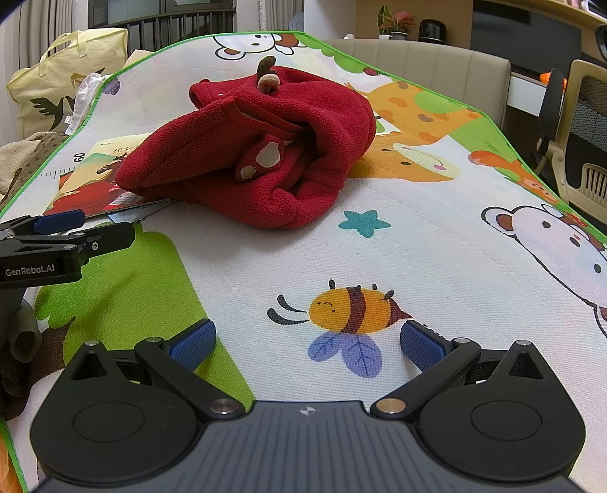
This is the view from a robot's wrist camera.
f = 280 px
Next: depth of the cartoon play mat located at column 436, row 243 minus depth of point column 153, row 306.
5.6 cm.
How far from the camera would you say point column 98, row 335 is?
13.9 cm.
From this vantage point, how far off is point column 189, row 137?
17.7 cm.
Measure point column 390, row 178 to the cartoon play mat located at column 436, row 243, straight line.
12.8 cm.
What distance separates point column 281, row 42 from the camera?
58.8 cm.
